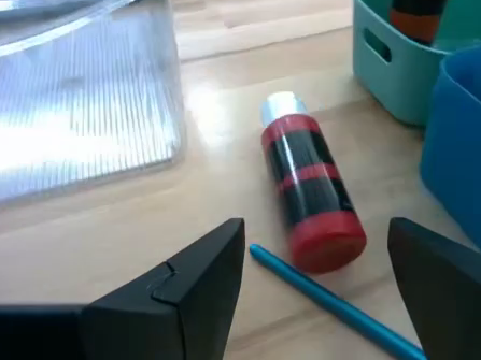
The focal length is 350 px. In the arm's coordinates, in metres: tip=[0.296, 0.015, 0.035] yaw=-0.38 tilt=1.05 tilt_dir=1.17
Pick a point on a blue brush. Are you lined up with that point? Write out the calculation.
Blue brush: pixel (340, 305)
Where the gripper would land if lowered vertically: (305, 293)
Error right in the image: about 0.014 m
Error up in the image: about -0.005 m
Image right, in the arm's axes = (cos(yaw), sin(yaw)) = (cos(-0.38), sin(-0.38)) = (0.929, -0.371)
Image up, in the arm's axes = (-sin(yaw), cos(yaw)) = (0.371, 0.929)
Move = error right * image right + error up * image up = 0.014 * (0.929, -0.371) + (-0.005) * (0.371, 0.929) = (0.011, -0.010) m
New position = tip + move = (0.296, 0.015) + (0.011, -0.010) = (0.307, 0.005) m
Distance to move = sqrt(0.011^2 + (-0.010)^2) = 0.015 m
Lined up (within 0.02 m)? 0.015 < 0.02, so yes
